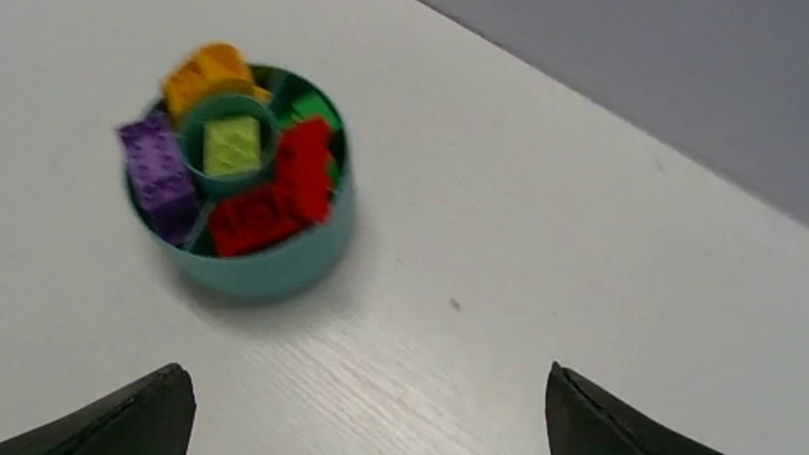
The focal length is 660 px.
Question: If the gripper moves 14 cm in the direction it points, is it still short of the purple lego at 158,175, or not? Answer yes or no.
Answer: yes

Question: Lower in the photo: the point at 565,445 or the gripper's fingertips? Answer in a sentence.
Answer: In the photo, the point at 565,445 appears lower than the gripper's fingertips.

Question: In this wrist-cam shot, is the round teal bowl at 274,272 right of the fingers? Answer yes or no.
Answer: no

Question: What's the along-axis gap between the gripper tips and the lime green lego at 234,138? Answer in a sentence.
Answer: Measured along the approach axis, the fingertips are short of the lime green lego at 234,138 by 26.8 cm.

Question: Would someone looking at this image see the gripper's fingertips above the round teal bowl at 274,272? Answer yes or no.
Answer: No.

